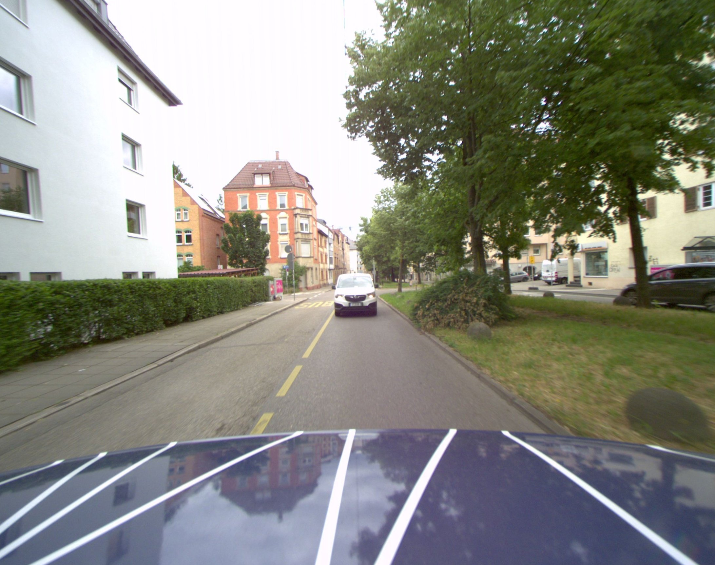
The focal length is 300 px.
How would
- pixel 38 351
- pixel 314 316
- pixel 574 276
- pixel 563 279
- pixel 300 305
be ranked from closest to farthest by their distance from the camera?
pixel 38 351 < pixel 314 316 < pixel 300 305 < pixel 574 276 < pixel 563 279

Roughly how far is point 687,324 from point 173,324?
1472cm

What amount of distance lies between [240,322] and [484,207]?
32.6 feet

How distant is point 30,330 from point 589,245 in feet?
100

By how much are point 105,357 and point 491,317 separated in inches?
365

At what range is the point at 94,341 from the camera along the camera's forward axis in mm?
7831

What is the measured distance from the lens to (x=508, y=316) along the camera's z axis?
796cm

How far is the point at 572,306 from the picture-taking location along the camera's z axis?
33.5 ft

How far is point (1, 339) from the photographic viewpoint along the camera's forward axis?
525cm

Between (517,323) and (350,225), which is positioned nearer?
(517,323)

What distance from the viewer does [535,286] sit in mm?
28547

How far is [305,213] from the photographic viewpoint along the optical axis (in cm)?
3923

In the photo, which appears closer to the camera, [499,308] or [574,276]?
[499,308]

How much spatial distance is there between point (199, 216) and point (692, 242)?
45.2m

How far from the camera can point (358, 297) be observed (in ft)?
42.1

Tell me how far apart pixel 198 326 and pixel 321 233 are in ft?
145

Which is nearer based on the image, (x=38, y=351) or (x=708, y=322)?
(x=38, y=351)

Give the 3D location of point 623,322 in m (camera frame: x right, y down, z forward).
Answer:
(6.48, 0.97, 7.38)

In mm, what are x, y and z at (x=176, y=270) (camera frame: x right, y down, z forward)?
(-9796, -642, 15989)

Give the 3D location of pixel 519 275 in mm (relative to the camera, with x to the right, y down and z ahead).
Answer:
(21016, -988, 39144)

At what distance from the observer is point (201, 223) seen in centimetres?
3857

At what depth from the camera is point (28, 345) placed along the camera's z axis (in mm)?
5620

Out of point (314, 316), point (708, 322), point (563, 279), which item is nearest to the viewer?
point (708, 322)
